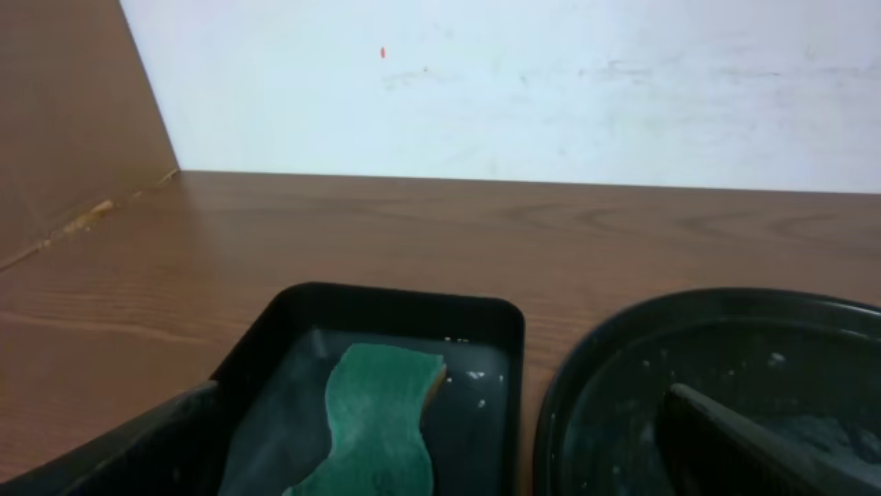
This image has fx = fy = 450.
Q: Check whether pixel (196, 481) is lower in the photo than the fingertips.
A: Yes.
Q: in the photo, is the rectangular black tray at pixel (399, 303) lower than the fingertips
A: No.
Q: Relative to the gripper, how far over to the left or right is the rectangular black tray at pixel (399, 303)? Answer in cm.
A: Roughly 3.3 cm left for the rectangular black tray at pixel (399, 303).
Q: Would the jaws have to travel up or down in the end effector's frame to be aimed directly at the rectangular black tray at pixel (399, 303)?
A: In the gripper's frame, pointing straight at the rectangular black tray at pixel (399, 303) requires the gripper to move down.
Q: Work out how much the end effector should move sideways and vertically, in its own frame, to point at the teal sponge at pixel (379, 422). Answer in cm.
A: To line the gripper up with the teal sponge at pixel (379, 422) in its own frame, it should move 3.6 cm left and 12.6 cm down.
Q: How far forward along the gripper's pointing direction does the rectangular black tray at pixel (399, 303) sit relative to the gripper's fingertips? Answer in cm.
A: About 21.6 cm.
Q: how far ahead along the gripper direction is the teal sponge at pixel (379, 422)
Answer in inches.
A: That'd be 4.4 in.
